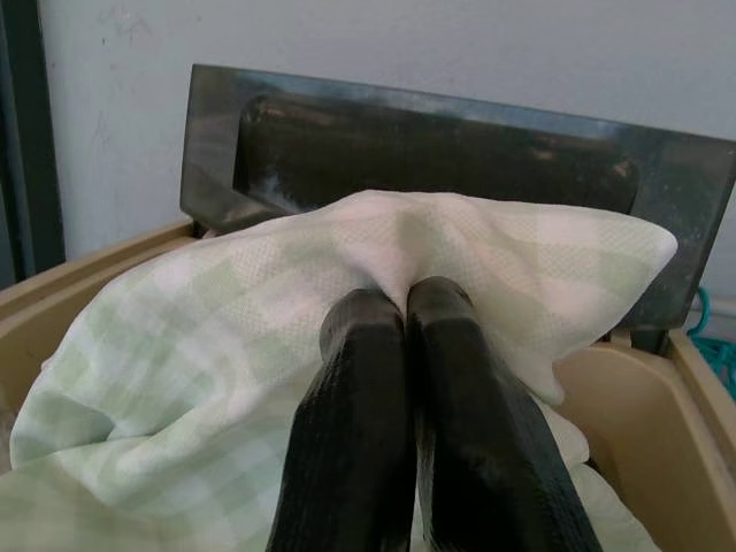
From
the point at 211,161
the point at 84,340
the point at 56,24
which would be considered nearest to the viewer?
the point at 84,340

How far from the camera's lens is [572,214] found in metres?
0.11

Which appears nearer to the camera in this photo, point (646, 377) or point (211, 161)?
point (646, 377)

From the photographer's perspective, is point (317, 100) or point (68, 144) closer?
point (317, 100)

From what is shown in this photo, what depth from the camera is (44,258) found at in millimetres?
711

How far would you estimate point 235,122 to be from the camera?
0.39 metres

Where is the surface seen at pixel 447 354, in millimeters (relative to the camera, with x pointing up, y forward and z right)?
(-12, 68, 11)

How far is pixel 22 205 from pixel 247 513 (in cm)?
73.1

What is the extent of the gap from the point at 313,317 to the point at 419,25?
0.44 m

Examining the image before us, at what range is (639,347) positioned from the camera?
0.33 m

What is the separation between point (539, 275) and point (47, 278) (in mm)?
342

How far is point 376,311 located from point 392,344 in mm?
10

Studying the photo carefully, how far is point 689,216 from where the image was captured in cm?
29.9

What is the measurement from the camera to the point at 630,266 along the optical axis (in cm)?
10.8

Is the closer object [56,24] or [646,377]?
[646,377]

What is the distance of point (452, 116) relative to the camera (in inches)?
13.25

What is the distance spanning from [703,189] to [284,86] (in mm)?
307

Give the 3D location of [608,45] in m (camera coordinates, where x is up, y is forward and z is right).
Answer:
(0.207, 0.422, 0.219)

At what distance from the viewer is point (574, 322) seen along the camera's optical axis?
0.348 feet

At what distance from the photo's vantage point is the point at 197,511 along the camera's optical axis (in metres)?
0.14

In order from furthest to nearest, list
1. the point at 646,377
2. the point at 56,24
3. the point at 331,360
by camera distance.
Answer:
the point at 56,24 → the point at 646,377 → the point at 331,360

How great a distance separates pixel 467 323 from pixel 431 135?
292 mm

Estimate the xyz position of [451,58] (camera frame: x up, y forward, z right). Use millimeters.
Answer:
(214, 464, 82)
